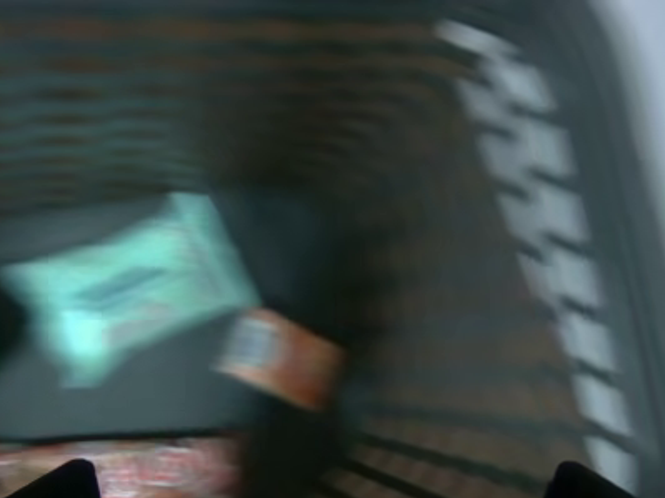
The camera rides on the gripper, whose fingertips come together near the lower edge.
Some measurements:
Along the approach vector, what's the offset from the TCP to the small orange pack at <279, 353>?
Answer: 274 millimetres
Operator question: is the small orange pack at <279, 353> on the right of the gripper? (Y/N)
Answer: N
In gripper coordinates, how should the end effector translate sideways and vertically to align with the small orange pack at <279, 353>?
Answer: 29 millimetres left, then 141 millimetres down
